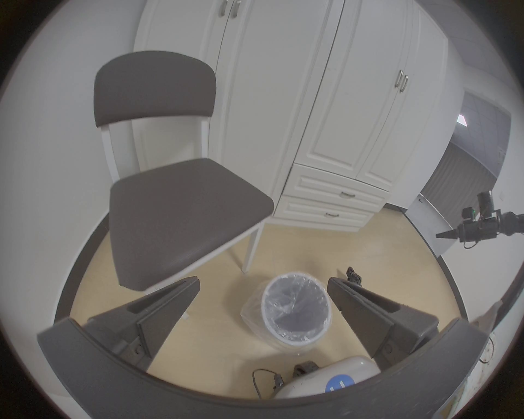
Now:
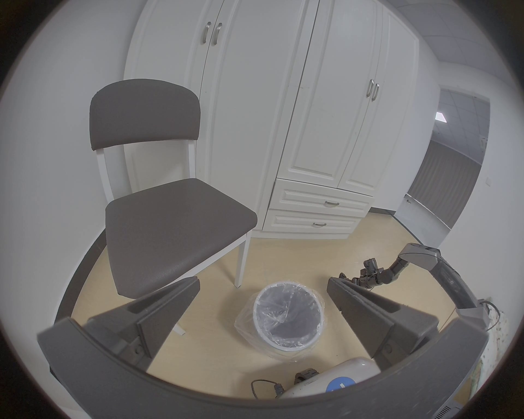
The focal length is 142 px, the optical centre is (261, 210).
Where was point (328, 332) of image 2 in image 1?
[330, 325]
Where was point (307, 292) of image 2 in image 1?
[317, 286]
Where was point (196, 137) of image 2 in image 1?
[210, 114]
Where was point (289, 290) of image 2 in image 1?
[299, 282]
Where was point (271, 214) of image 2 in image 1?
[284, 200]
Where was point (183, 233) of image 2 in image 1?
[193, 217]
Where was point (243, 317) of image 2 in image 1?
[250, 306]
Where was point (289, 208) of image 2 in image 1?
[304, 196]
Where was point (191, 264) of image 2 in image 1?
[202, 253]
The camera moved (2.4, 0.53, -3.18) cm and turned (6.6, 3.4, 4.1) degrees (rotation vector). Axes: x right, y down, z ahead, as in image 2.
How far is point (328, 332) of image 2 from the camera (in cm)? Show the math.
Same point in image 1: (330, 325)
Lens distortion: too large to triangulate
Estimated depth ≈ 49.7 cm
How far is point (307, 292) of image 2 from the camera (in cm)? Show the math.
Same point in image 1: (317, 286)
Lens distortion: too large to triangulate
Estimated depth ≈ 44.4 cm
